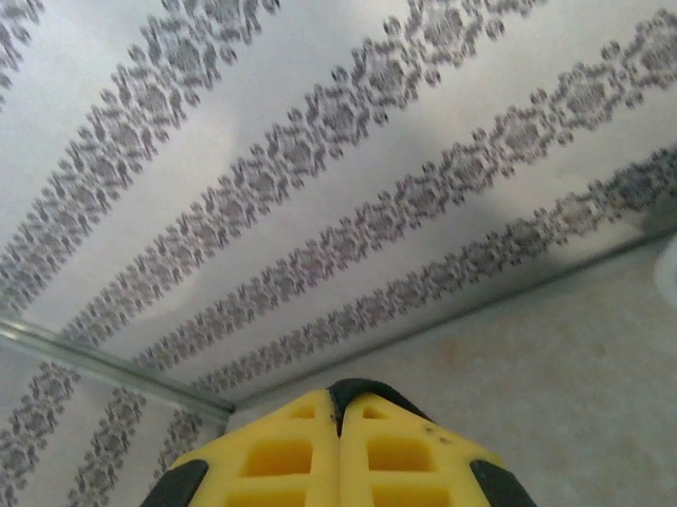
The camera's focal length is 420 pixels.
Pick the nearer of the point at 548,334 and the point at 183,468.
the point at 183,468
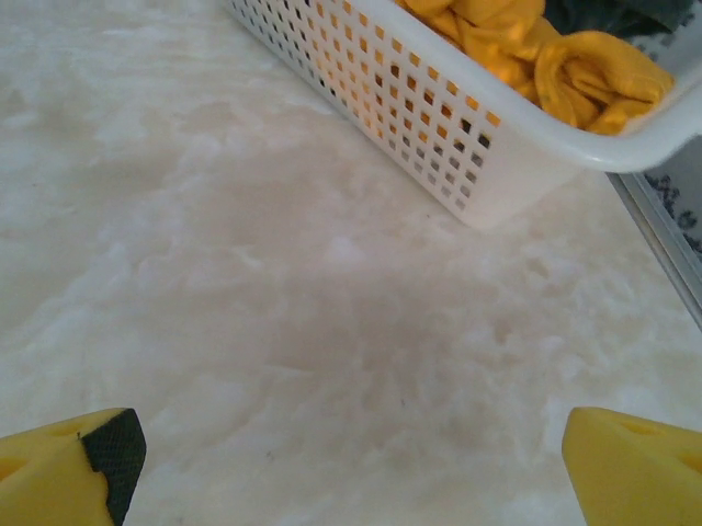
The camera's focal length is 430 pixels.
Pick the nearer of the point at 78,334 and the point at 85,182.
the point at 78,334
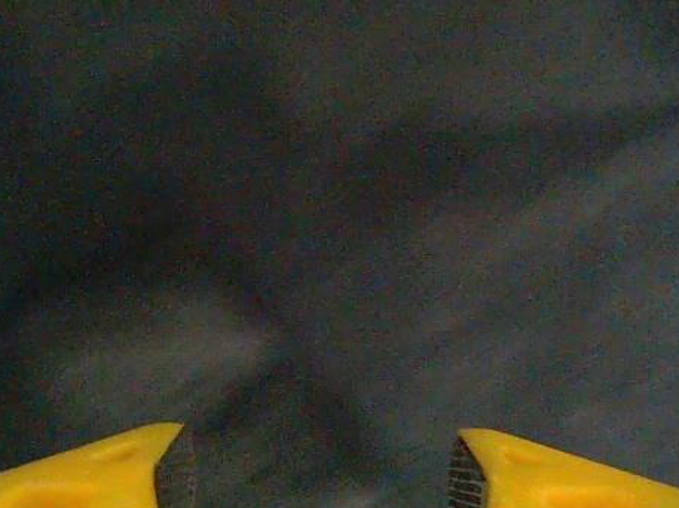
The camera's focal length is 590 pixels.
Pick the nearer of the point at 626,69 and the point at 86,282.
the point at 86,282
